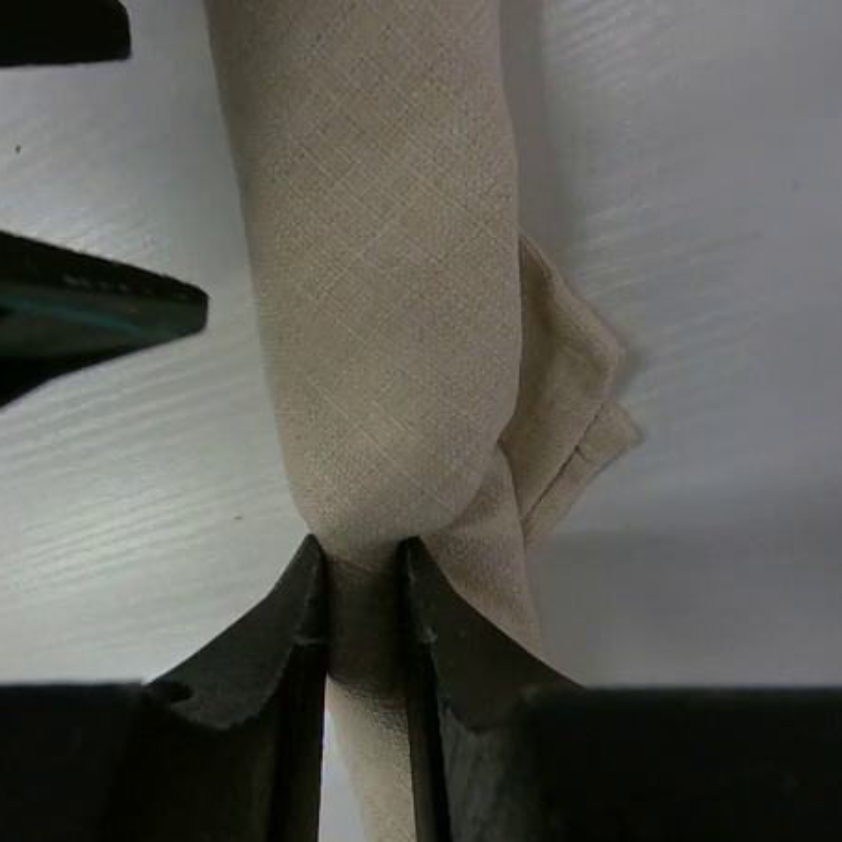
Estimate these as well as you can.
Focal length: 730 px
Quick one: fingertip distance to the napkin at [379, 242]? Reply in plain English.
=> My estimate: 2.5in.
